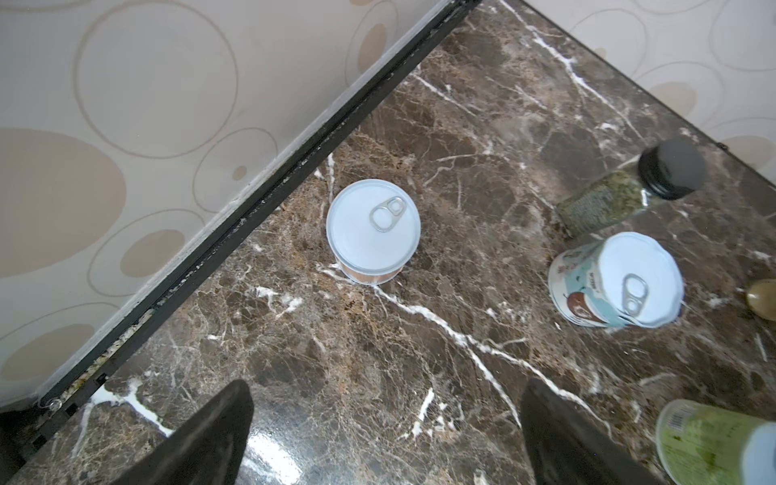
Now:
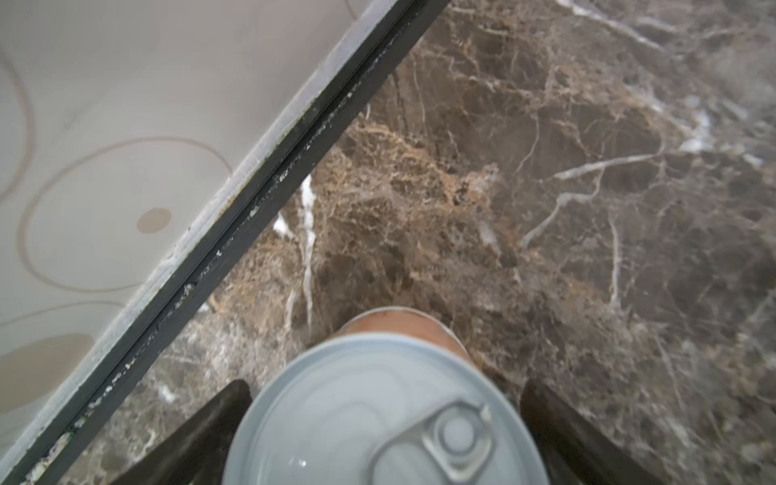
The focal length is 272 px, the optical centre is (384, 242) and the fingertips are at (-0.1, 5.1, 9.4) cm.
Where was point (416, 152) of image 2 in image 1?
[380, 147]
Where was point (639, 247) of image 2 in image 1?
[468, 188]
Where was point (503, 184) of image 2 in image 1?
[417, 162]
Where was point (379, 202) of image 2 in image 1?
[364, 166]
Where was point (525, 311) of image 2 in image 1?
[425, 211]
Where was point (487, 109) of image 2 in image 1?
[410, 132]
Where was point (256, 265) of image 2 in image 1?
[305, 190]
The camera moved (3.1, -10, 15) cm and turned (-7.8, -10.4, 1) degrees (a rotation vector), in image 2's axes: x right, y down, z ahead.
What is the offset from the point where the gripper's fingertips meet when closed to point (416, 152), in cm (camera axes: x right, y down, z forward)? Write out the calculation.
Same point in image 1: (380, 147)
Lens distortion: small, but non-square pixels can throw off triangulation
Depth by eye ≈ 13.3 cm
Right of the camera ≈ 1.6 cm
Down from the camera ≈ -4.1 cm
From the fingertips = (right, down, depth) - fingertips = (1.6, -4.1, 13.3) - (-0.1, 5.1, 9.4) = (1.7, -9.2, 3.9) cm
Between the fingers? no
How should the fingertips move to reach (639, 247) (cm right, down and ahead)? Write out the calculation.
Same point in image 1: (468, 188)
Lens distortion: small
With the camera's turn undone = (468, 188) rotated by (7.8, 10.4, -1) degrees = (529, 140)
Parallax in x = 529 - 639 = -110 px
Pixels from centre = 529 - 384 = 145 px
Depth = (focal length · move right - pixels from centre · move ahead) / parallax = (272 · 3.1 - 145 · 15) / (-110) = (843.2 - 2175) / (-110) = -1331.8 / (-110) = 12.1 cm
Right of the camera = (x - centre x) · depth / focal length = (639 - 384) · 12.1 / 272 = 11.3 cm
Down from the camera = (y - centre y) · depth / focal length = (247 - 242) · 12.1 / 272 = 0.2 cm
From the fingertips = (right, down, depth) - fingertips = (11.3, 0.2, 12.1) - (-0.1, 5.1, 9.4) = (11.4, -4.9, 2.7) cm
Between the fingers? no
